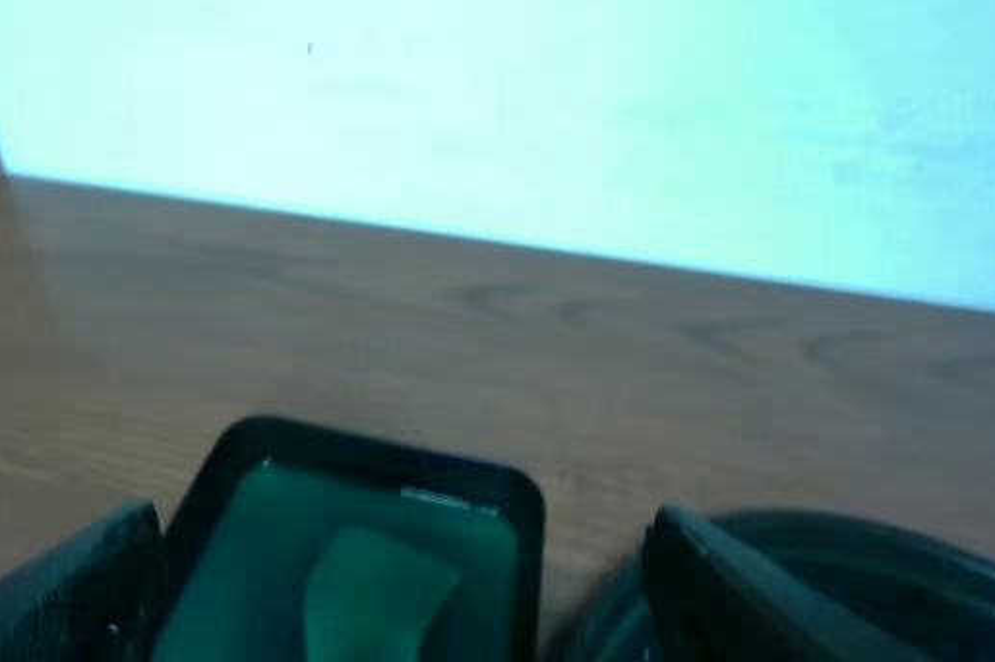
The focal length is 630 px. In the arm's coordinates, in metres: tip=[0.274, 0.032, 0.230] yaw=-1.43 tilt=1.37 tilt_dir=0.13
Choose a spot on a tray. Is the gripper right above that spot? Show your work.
Tray: pixel (364, 477)
Where the gripper would land: below the picture
Gap right in the picture ~ -0.009 m
Gap up in the picture ~ 0.189 m
Picture right, in the arm's axes = (cos(yaw), sin(yaw)) = (cos(-1.43), sin(-1.43)) = (0.140, -0.990)
Picture up, in the arm's axes = (-sin(yaw), cos(yaw)) = (0.990, 0.140)
Move = gap right * picture right + gap up * picture up = -0.009 * (0.140, -0.990) + 0.189 * (0.990, 0.140) = (0.186, 0.035) m
Goal = tip + move = (0.274, 0.032) + (0.186, 0.035) = (0.460, 0.067) m
Length of the move = sqrt(0.186**2 + 0.035**2) = 0.189 m
Lined up (within 0.02 m)? 0.189 >= 0.02, so no
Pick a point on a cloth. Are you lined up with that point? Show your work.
Cloth: pixel (384, 585)
Where the gripper would land: below the picture
Gap right in the picture ~ 0.005 m
Gap up in the picture ~ 0.108 m
Picture right, in the arm's axes = (cos(yaw), sin(yaw)) = (cos(-1.43), sin(-1.43)) = (0.140, -0.990)
Picture up, in the arm's axes = (-sin(yaw), cos(yaw)) = (0.990, 0.140)
Move = gap right * picture right + gap up * picture up = 0.005 * (0.140, -0.990) + 0.108 * (0.990, 0.140) = (0.108, 0.010) m
Goal = tip + move = (0.274, 0.032) + (0.108, 0.010) = (0.382, 0.042) m
Length of the move = sqrt(0.108**2 + 0.010**2) = 0.108 m
Lined up (within 0.02 m)? 0.108 >= 0.02, so no
